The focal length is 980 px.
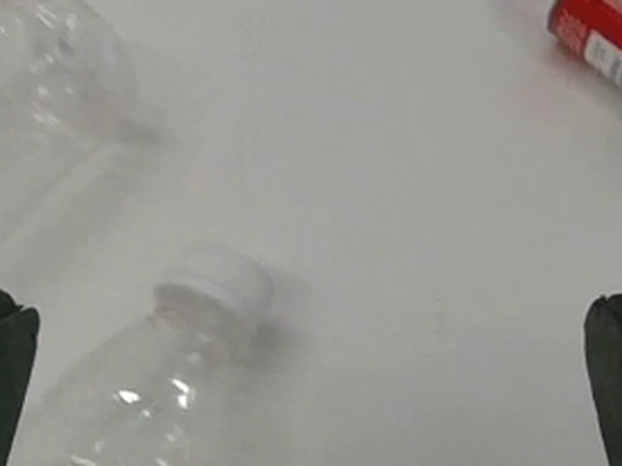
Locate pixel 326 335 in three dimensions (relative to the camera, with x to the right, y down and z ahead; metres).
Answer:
(0.005, 0.034, 0.326)

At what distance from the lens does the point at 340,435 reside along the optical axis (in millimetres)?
311

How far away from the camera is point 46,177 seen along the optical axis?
316 mm

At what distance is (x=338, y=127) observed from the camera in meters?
0.367

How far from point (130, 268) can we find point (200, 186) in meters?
0.040

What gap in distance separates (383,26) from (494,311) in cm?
12.9

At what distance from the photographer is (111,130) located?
1.173 feet

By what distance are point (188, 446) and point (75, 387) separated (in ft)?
0.133

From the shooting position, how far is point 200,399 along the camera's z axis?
0.972 ft

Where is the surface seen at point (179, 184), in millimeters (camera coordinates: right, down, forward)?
(-47, -18, 350)

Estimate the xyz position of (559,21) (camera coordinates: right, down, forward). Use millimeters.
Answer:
(95, -81, 366)

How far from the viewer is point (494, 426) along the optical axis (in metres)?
0.316

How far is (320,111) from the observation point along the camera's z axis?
1.216ft

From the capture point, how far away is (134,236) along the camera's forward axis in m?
0.338

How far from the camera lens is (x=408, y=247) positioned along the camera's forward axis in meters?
0.345
